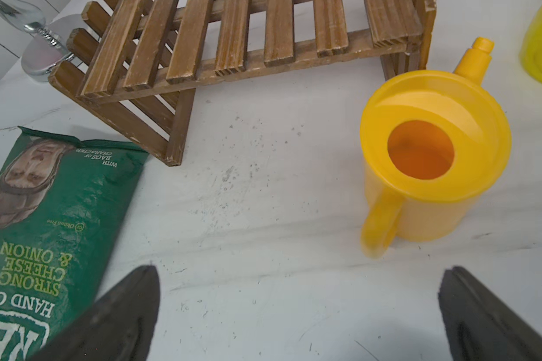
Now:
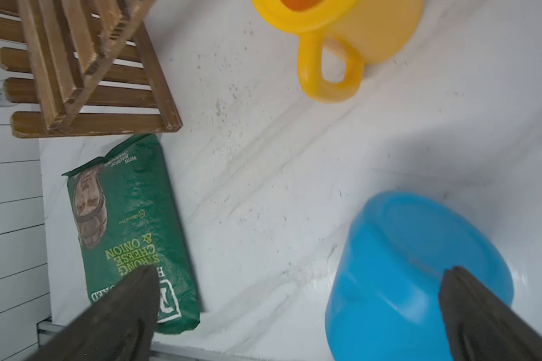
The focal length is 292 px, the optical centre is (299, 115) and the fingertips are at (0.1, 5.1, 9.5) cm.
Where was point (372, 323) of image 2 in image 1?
out of view
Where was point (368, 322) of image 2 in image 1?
out of view
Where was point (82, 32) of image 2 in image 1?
[189, 49]
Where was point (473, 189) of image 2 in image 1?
out of view
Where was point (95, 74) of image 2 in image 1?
[173, 85]
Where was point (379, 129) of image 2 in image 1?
[381, 302]
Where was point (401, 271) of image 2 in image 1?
out of view
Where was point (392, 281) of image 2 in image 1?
out of view
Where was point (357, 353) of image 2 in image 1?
out of view
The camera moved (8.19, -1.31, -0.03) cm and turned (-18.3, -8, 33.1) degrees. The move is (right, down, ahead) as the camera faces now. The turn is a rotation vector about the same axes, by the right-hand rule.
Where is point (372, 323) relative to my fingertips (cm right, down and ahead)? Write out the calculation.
In image 1: out of view, so can't triangulate
Depth ≈ 16.4 cm
Right of the camera ≈ 4.1 cm
Down from the camera ≈ 10.9 cm
From the fingertips = (right, down, depth) - fingertips = (4.1, 10.9, 16.4) - (0.1, 5.1, 9.5) = (4.0, 5.8, 6.9) cm
Between the fingers? no
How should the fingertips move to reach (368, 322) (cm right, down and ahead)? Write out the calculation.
In image 1: out of view, so can't triangulate
Depth ≈ 16.6 cm
Right of the camera ≈ 3.9 cm
Down from the camera ≈ 11.0 cm
From the fingertips = (right, down, depth) - fingertips = (3.9, 11.0, 16.6) - (0.1, 5.1, 9.5) = (3.8, 5.9, 7.1) cm
Between the fingers? no
